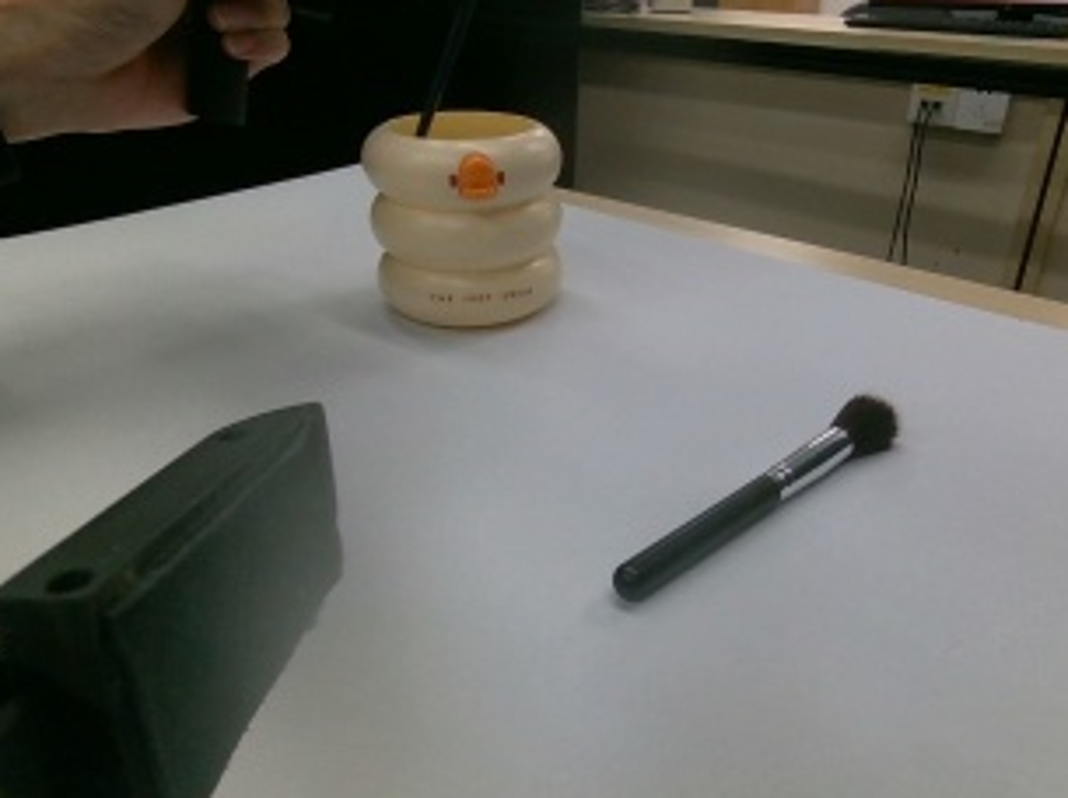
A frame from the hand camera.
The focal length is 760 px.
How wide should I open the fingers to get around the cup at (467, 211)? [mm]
Close to 97 millimetres.
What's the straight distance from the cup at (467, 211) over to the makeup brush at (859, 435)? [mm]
About 212 millimetres apart.
